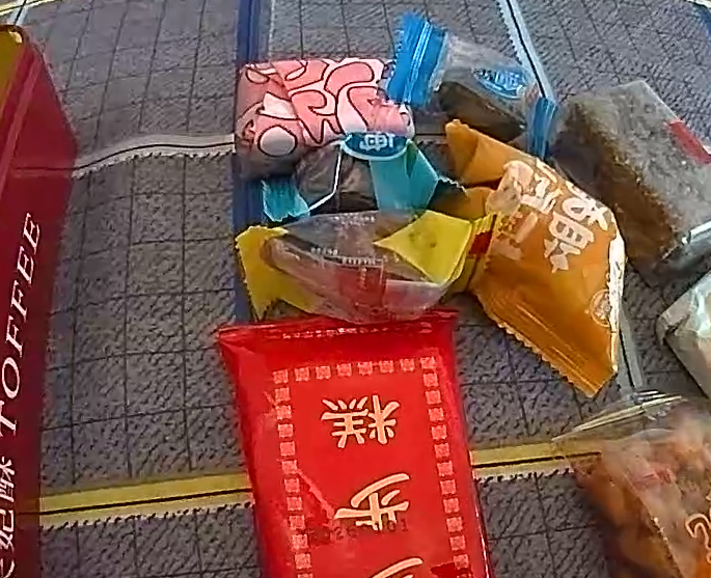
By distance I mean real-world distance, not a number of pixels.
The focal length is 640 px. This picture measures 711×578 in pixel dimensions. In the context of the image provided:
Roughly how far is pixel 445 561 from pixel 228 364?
71mm

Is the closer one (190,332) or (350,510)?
(350,510)

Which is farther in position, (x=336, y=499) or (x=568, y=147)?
(x=568, y=147)

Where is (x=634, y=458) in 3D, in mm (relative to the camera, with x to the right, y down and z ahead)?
(68, 39, 140)

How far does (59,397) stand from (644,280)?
0.174 metres

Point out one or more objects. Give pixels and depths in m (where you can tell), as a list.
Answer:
- clear nut packet [685, 541]
- dark seed bar [644, 177]: 0.170 m
- orange packet [549, 260]: 0.149 m
- red packet [374, 499]: 0.137 m

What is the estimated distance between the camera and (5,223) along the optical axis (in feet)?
0.468

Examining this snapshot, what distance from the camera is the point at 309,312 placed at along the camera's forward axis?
0.161 meters

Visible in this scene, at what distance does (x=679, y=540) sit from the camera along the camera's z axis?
0.413ft

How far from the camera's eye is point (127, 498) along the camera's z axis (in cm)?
14.7

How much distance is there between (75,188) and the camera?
193mm

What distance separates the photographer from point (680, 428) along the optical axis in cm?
14.7

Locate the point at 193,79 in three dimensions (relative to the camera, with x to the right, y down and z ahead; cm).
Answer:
(-5.8, -7.6, 21.4)

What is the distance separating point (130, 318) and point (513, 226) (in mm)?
103

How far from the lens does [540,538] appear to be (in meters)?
0.146

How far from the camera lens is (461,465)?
143 millimetres

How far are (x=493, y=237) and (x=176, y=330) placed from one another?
86 millimetres
